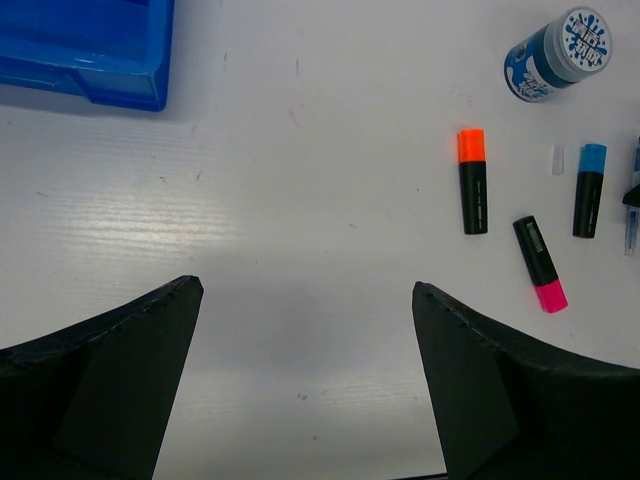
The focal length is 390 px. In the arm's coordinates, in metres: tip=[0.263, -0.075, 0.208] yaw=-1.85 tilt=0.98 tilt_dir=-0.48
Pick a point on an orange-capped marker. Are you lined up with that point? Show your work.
Orange-capped marker: pixel (472, 180)
Going straight down, the gripper lands at: (245, 277)
Offset right in the image ≈ 0.217 m
Offset up in the image ≈ 0.098 m
Image right, in the arm's axes = (cos(yaw), sin(yaw)) = (cos(-1.85), sin(-1.85)) = (-0.276, -0.961)
Image up, in the arm's axes = (-sin(yaw), cos(yaw)) = (0.961, -0.276)
Move = offset right × image right + offset up × image up = 0.217 × (-0.276, -0.961) + 0.098 × (0.961, -0.276) = (0.034, -0.236) m
Goal = tip + move = (0.263, -0.075) + (0.034, -0.236) = (0.297, -0.311) m
Distance to move = √(0.034² + (-0.236)²) = 0.238 m
Lined up (within 0.02 m)? 0.238 ≥ 0.02, so no
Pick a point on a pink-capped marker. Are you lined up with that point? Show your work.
Pink-capped marker: pixel (540, 265)
Going straight down, the gripper lands at: (245, 277)
Offset right in the image ≈ 0.303 m
Offset up in the image ≈ 0.015 m
Image right, in the arm's axes = (cos(yaw), sin(yaw)) = (cos(-1.85), sin(-1.85)) = (-0.276, -0.961)
Image up, in the arm's axes = (-sin(yaw), cos(yaw)) = (0.961, -0.276)
Move = offset right × image right + offset up × image up = 0.303 × (-0.276, -0.961) + 0.015 × (0.961, -0.276) = (-0.069, -0.295) m
Goal = tip + move = (0.263, -0.075) + (-0.069, -0.295) = (0.194, -0.370) m
Distance to move = √((-0.069)² + (-0.295)²) = 0.303 m
Lined up (within 0.02 m)? 0.303 ≥ 0.02, so no
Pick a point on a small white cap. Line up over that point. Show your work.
Small white cap: pixel (558, 160)
Going straight down, the gripper lands at: (245, 277)
Offset right in the image ≈ 0.341 m
Offset up in the image ≈ 0.133 m
Image right, in the arm's axes = (cos(yaw), sin(yaw)) = (cos(-1.85), sin(-1.85)) = (-0.276, -0.961)
Image up, in the arm's axes = (-sin(yaw), cos(yaw)) = (0.961, -0.276)
Move = offset right × image right + offset up × image up = 0.341 × (-0.276, -0.961) + 0.133 × (0.961, -0.276) = (0.034, -0.364) m
Goal = tip + move = (0.263, -0.075) + (0.034, -0.364) = (0.297, -0.439) m
Distance to move = √(0.034² + (-0.364)²) = 0.366 m
Lined up to begin with (within 0.02 m)? 0.366 ≥ 0.02, so no
